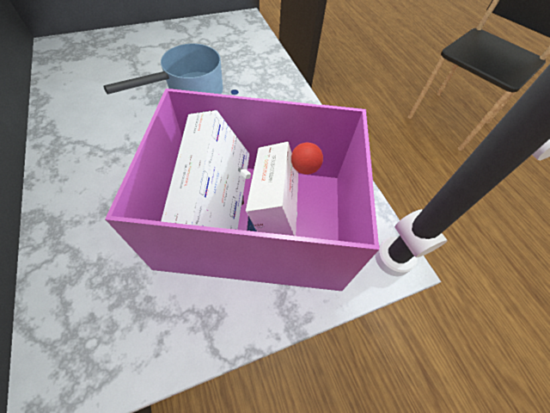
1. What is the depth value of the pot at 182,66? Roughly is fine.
Approximately 927 mm
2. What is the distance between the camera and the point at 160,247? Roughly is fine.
Approximately 495 mm
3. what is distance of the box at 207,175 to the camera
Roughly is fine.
Approximately 492 mm
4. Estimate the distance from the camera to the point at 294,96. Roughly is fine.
Approximately 923 mm
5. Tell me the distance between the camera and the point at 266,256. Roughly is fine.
Approximately 484 mm
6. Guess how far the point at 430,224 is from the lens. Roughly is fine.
Approximately 471 mm
